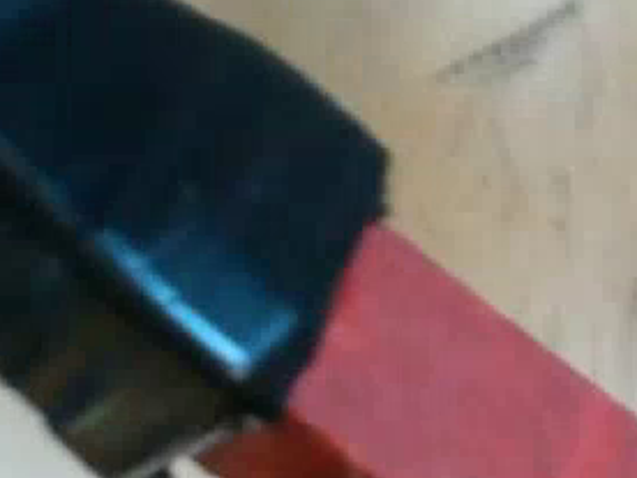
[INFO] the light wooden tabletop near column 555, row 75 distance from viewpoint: 420 mm
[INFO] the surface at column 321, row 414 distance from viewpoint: 93 mm
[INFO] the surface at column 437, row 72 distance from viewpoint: 399 mm
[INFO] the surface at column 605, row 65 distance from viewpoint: 432 mm
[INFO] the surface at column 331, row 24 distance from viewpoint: 388 mm
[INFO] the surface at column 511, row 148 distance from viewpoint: 398 mm
